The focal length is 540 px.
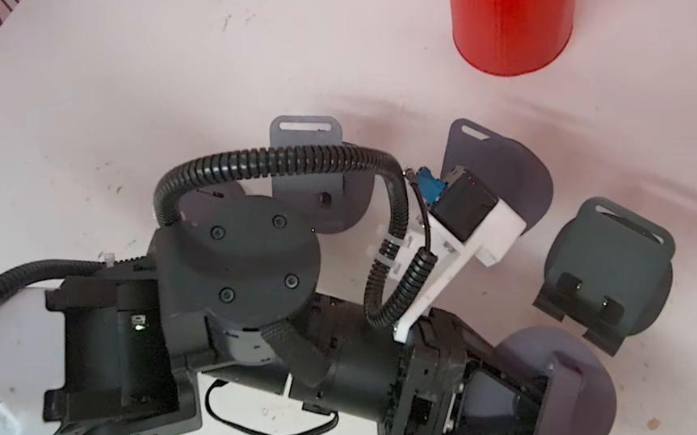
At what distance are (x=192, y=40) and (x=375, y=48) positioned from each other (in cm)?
21.1

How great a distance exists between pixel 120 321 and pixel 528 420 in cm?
22.8

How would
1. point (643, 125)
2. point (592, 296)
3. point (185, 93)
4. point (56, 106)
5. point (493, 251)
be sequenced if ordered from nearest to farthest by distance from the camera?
point (493, 251) → point (592, 296) → point (643, 125) → point (185, 93) → point (56, 106)

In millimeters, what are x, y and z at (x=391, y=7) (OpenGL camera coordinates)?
(44, 200, -540)

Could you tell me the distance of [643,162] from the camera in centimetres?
42.2

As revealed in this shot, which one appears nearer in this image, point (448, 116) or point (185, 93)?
point (448, 116)

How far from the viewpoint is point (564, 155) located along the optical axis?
441mm

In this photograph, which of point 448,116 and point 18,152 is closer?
point 448,116

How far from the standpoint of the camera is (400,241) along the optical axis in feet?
0.96

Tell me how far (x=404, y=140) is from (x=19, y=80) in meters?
0.47

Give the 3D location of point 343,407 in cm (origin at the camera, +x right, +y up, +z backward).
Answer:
(-0.2, -9.6, -30.4)

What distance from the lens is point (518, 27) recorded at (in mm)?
424

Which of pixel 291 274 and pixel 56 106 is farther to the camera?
pixel 56 106

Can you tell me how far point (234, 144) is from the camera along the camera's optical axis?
52.8cm

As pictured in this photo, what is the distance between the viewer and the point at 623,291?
0.35 metres

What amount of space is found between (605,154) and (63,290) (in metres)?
0.39

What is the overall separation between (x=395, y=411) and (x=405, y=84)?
30.8cm

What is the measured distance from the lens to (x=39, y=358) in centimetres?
24.9

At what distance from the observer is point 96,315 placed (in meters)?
0.27

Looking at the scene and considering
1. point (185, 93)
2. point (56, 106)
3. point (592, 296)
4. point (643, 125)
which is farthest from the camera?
point (56, 106)

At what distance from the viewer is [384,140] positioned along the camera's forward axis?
0.49m

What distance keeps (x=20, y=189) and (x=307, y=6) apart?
352 millimetres

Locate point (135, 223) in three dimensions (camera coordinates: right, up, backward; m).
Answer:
(-0.204, -0.004, -0.528)
